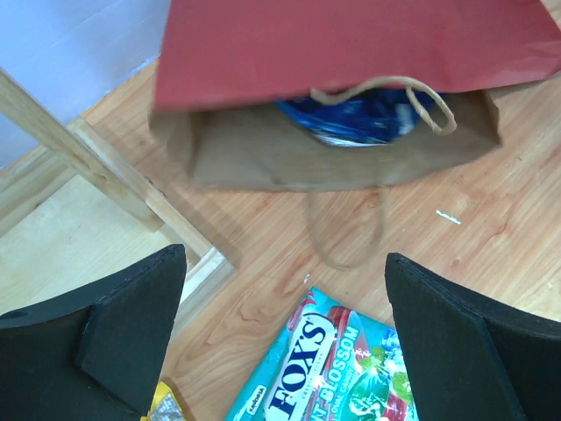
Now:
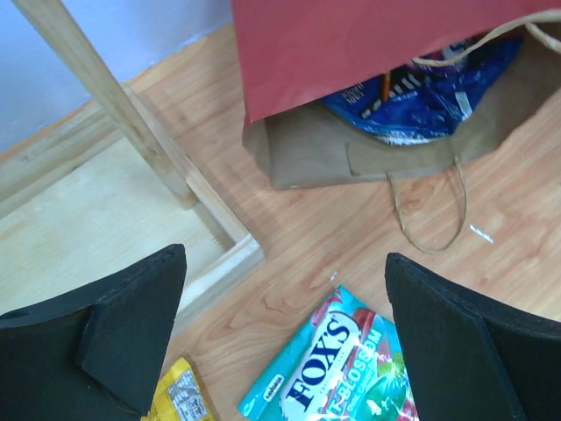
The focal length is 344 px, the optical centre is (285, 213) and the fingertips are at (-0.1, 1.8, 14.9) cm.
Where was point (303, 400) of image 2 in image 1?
[286, 408]
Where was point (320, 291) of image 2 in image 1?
[294, 295]
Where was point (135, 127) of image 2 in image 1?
[77, 155]
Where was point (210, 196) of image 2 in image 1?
[172, 215]
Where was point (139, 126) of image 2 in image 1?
[81, 154]
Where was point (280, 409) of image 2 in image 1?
[265, 420]
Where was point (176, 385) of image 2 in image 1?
[157, 411]
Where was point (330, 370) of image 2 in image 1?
[310, 373]
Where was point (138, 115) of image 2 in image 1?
[79, 143]
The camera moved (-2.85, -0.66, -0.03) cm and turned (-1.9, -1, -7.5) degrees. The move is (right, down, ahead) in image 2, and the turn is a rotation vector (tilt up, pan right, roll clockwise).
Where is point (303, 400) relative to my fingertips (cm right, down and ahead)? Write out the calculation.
Match in image 1: (286, 408)
Lens distortion: small
Corrected for the turn = (286, 408) rotated by (1.9, 1, 7.5) degrees = (268, 392)
Shift in x = 268 - 303 = -35 px
Pixels from centre = 268 - 285 = -17 px
Depth = (focal length × move right - pixels from centre × move ahead) / shift = (344 × (-2.85) - (-17) × (-0.03)) / (-35) = (-980.4 - 0.51) / (-35) = -980.91 / (-35) = 28.0 cm
Right of the camera ≈ 1.5 cm
Down from the camera ≈ 15.4 cm
Offset = (right, down, depth) - fingertips = (1.5, 15.4, 28.0) - (-0.1, 1.8, 14.9) = (1.6, 13.6, 13.1) cm
Between the fingers? no
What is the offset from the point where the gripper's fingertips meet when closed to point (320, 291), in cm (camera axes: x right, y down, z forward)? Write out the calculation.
Match in image 1: (294, 295)
Lens distortion: small
Corrected for the turn = (294, 295) rotated by (1.9, 1, 7.5) degrees = (290, 284)
Shift in x = 290 - 320 = -30 px
Pixels from centre = 290 - 285 = 5 px
Depth = (focal length × move right - pixels from centre × move ahead) / shift = (344 × (-2.85) - 5 × (-0.03)) / (-30) = (-980.4 - (-0.15)) / (-30) = -980.25 / (-30) = 32.7 cm
Right of the camera = (x - centre x) × depth / focal length = (320 - 285) × 32.7 / 344 = 3.3 cm
Down from the camera = (y - centre y) × depth / focal length = (291 - 213) × 32.7 / 344 = 7.4 cm
Offset = (right, down, depth) - fingertips = (3.3, 7.4, 32.7) - (-0.1, 1.8, 14.9) = (3.4, 5.6, 17.8) cm
Between the fingers? no
